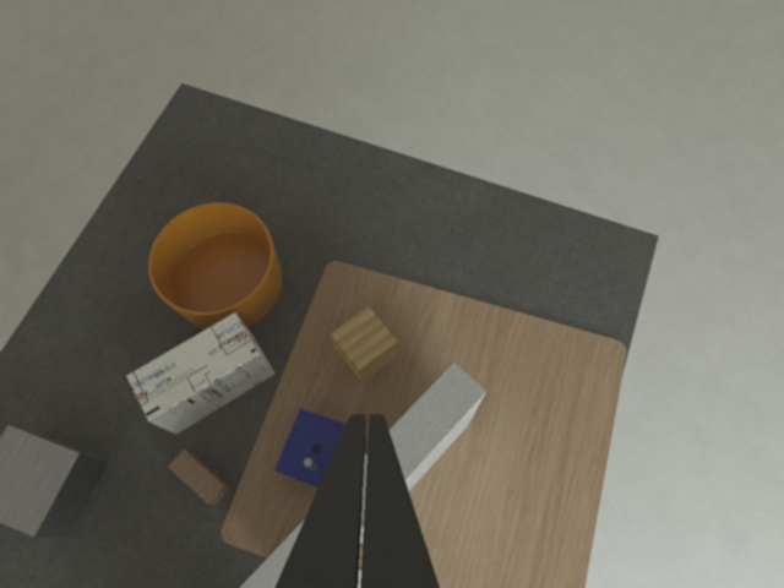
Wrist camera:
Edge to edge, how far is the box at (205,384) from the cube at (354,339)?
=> 0.066 m
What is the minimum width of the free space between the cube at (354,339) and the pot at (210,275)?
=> 0.081 m
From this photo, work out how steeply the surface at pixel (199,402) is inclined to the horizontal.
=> 90°
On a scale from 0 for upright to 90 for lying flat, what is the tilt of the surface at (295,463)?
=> 90°
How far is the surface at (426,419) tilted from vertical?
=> 90°
